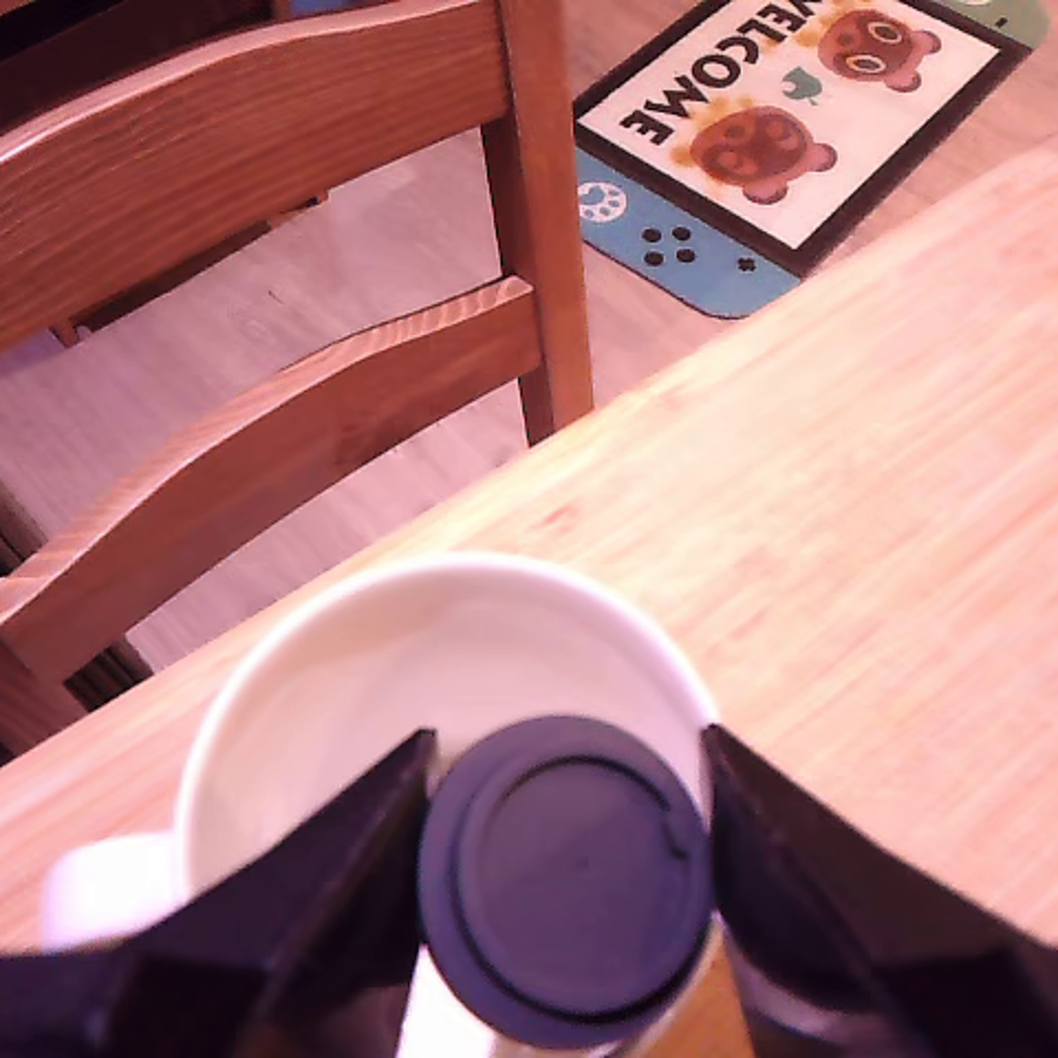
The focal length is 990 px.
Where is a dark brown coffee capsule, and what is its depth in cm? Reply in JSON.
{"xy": [565, 882], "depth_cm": 10.8}
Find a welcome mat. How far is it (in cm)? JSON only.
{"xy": [794, 100], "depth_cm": 143.2}
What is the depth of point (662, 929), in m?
0.106
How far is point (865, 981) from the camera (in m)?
0.073
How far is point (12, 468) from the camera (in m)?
1.133
